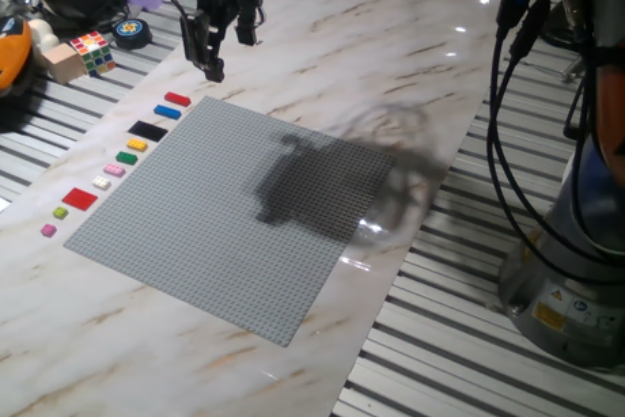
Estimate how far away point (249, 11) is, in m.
0.80
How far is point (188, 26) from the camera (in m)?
0.72
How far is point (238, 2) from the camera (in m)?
0.76
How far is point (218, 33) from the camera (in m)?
0.75
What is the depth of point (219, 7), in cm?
74.2
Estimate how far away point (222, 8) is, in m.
0.74
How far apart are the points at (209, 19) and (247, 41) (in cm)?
11.8
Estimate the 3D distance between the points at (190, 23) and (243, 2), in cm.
9.3
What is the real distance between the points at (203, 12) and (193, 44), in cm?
3.7
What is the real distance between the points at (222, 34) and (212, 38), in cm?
1.2
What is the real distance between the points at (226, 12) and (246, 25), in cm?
8.9
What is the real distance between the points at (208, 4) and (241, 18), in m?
0.11
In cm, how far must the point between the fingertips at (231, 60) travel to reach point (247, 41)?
4.3
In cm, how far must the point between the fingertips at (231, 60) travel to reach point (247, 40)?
4.3
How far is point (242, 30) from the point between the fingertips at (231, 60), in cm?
4.7
